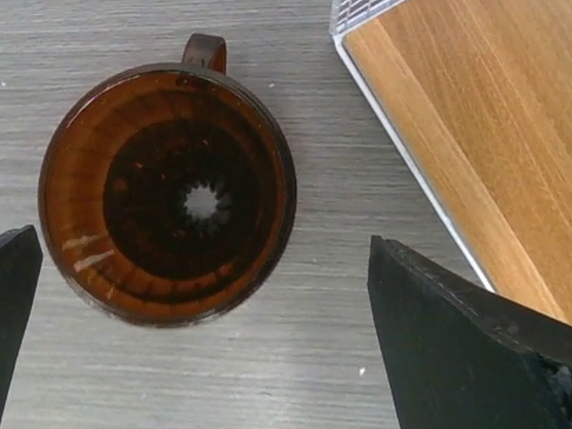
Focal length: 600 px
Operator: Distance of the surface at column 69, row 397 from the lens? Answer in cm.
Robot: The camera is 31.6cm from the surface at column 69, row 397.
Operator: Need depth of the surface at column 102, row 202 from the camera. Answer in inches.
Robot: Roughly 10.3in.
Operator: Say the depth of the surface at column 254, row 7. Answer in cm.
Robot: I'd say 31.9cm.
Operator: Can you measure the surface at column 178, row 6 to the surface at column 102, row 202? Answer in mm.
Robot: Just about 127mm.
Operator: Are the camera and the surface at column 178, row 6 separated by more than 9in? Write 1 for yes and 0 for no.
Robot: 1
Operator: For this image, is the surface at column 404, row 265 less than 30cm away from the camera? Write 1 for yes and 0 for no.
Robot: 1
